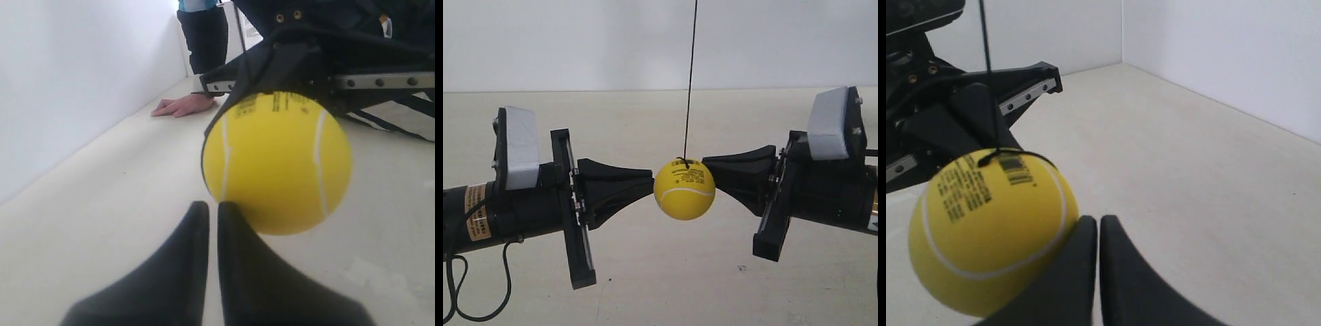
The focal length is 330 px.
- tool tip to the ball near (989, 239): 41 mm
